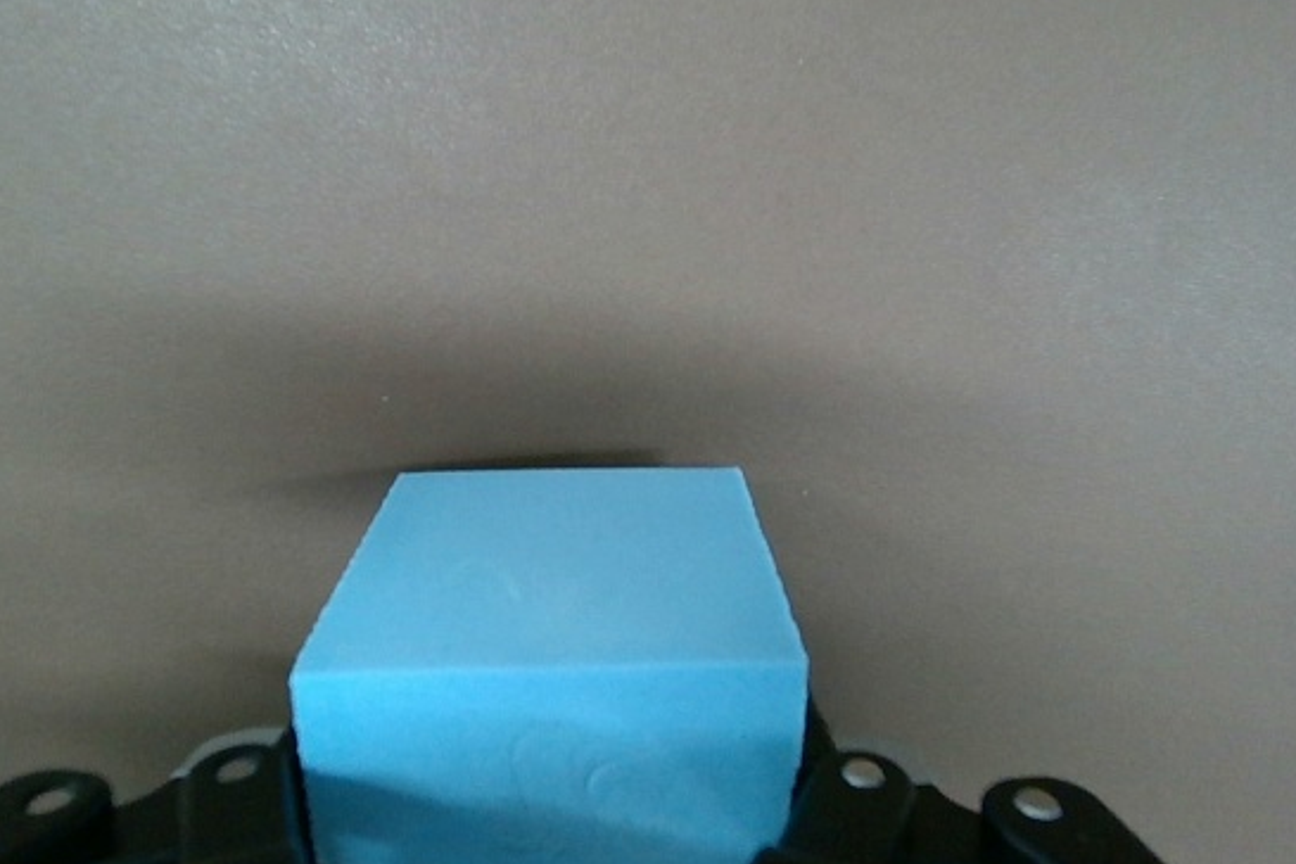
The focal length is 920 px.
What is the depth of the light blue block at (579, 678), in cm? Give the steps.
Real span ≈ 6.2 cm
Edge pixels: (293, 678), (805, 678)
Span in pixels = 805 - 293 = 512 px
Depth = focal length · real span / span in pixels = 920 · 6.2 / 512 = 11.1 cm
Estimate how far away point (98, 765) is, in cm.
16.7
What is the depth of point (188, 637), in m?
0.166
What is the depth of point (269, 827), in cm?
9.9
